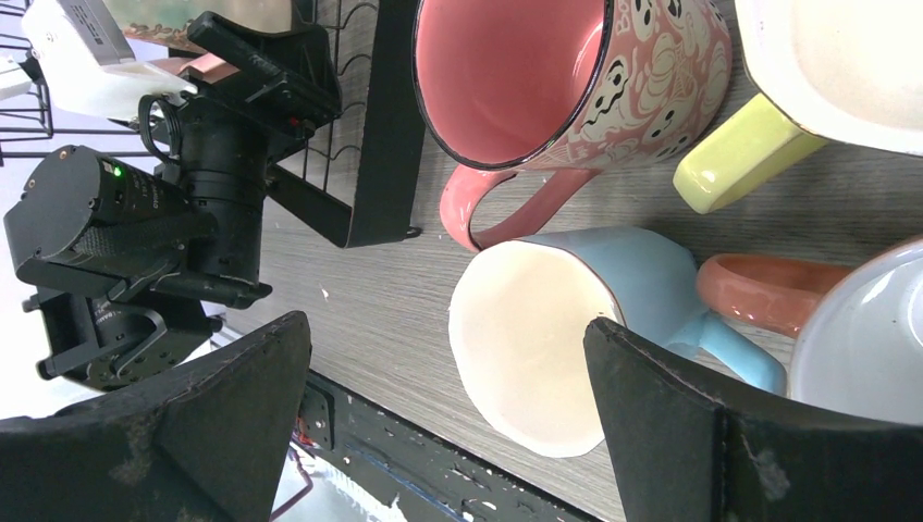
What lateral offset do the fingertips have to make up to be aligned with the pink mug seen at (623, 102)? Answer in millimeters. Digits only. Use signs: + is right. +57
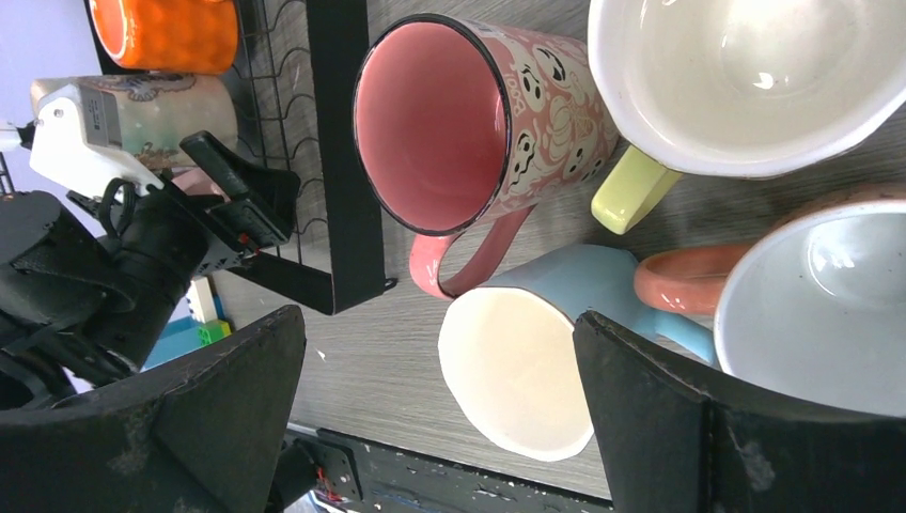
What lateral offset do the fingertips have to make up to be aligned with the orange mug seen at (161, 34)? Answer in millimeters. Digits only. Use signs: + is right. -224
